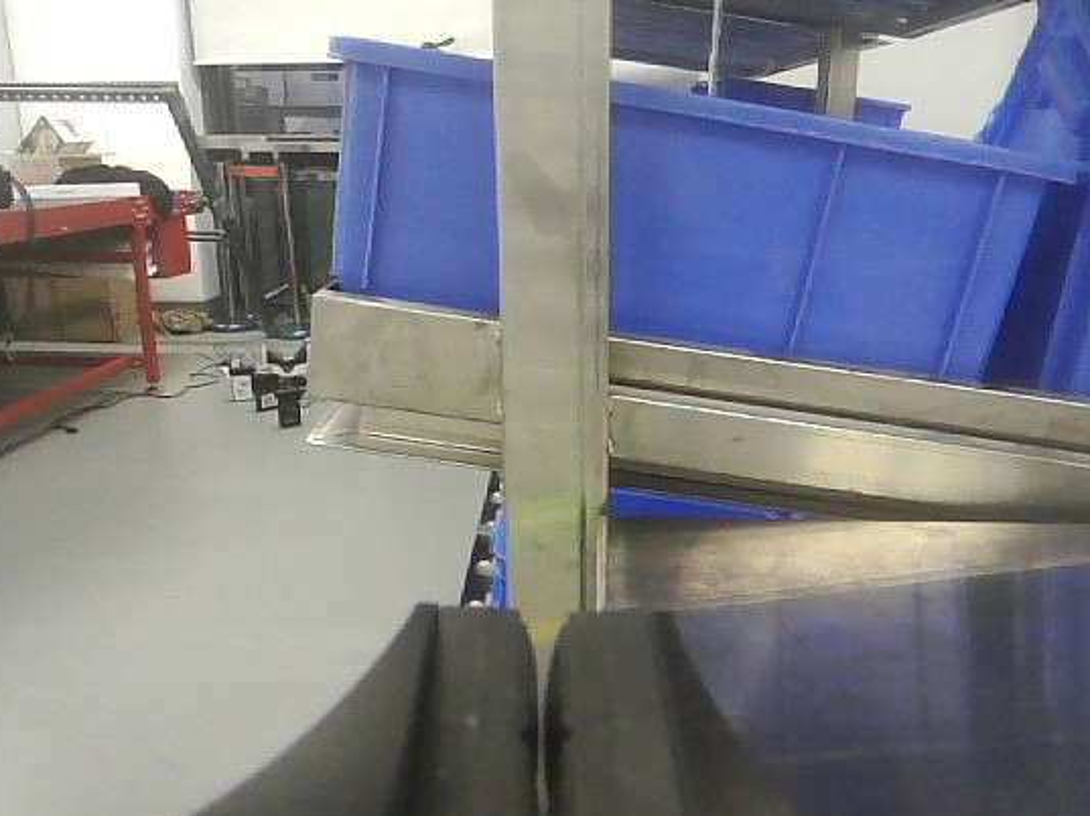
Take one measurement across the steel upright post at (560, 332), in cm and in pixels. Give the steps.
Real span ≈ 6.3 cm
Edge pixels: (502, 332), (607, 332)
Apparent span = 607 − 502 = 105 px
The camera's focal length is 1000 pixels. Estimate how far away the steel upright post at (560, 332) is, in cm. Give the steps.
Distance from the camera = focal length × real span / apparent span = 1000 × 6.3 / 105 = 60.0 cm
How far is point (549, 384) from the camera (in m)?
0.598
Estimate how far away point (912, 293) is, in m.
0.664
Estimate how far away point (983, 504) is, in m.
0.622
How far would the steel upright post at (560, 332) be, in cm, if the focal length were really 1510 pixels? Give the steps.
Distance from the camera = focal length × real span / apparent span = 1510 × 6.3 / 105 = 90.6 cm
